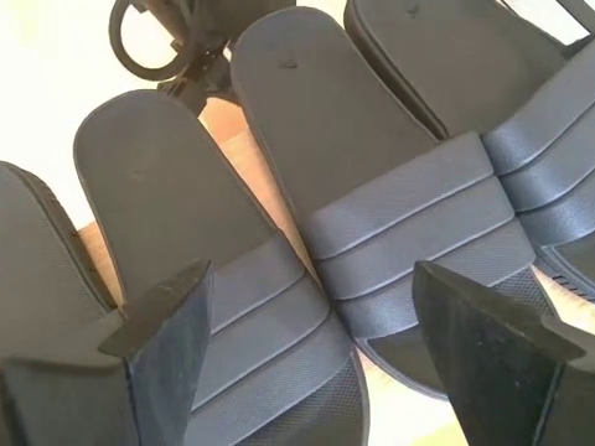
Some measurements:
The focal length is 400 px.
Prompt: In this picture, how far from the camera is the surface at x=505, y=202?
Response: ~18.0 centimeters

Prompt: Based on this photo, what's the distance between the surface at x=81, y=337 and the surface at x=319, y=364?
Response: ~12.5 centimeters

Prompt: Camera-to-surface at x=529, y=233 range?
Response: ~20.1 centimeters

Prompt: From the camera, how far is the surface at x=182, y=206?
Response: ~20.3 centimeters

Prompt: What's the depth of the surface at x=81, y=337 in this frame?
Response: ~6.4 centimeters

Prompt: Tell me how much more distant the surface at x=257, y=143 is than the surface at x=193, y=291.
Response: ~13.7 centimeters

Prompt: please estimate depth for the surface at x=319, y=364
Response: ~17.2 centimeters

